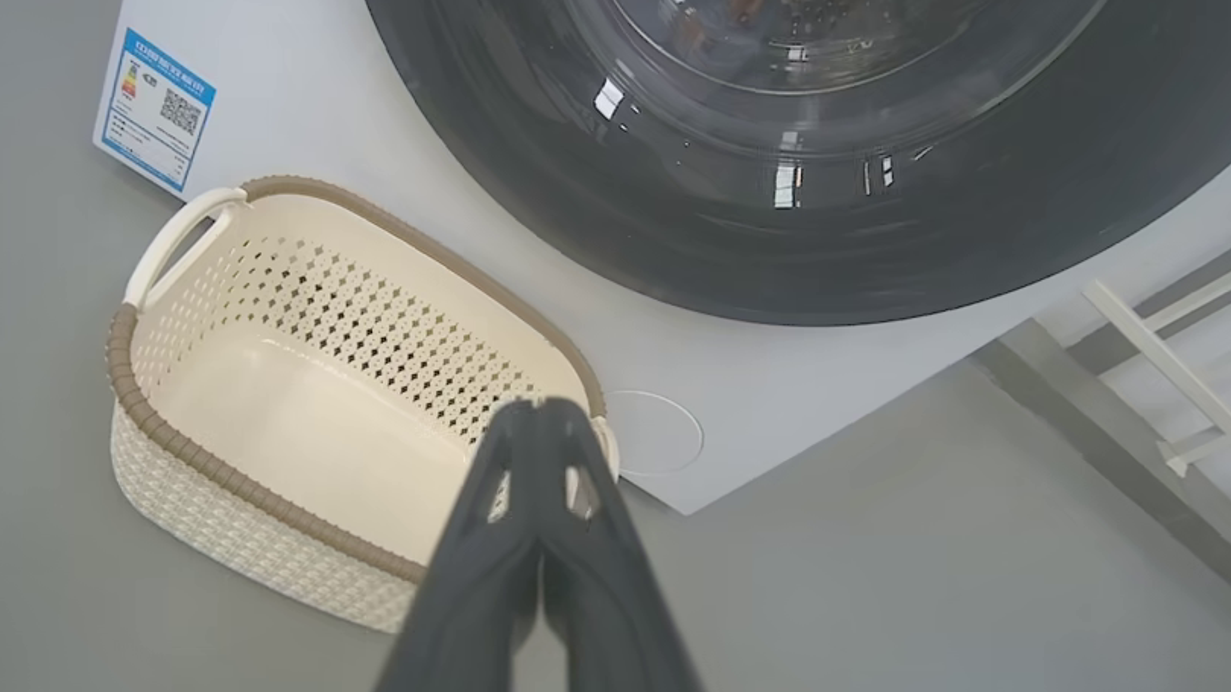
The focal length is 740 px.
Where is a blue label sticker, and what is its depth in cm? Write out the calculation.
Position in the image: (158, 101)
Endpoints: (111, 95), (203, 128)
Size in the image = sqrt((203 - 111)**2 + (128 - 95)**2) = 98 px
Real size ~ 7.0 cm
Depth = focal length * real size / size in the image = 740 * 7.0 / 98 = 52.9 cm
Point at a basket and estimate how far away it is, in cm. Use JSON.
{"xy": [321, 352], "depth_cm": 56.5}
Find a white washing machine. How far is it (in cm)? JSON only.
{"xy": [968, 101], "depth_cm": 38.4}
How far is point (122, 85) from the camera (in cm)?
50.0
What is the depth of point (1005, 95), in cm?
37.1
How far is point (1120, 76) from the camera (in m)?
0.340
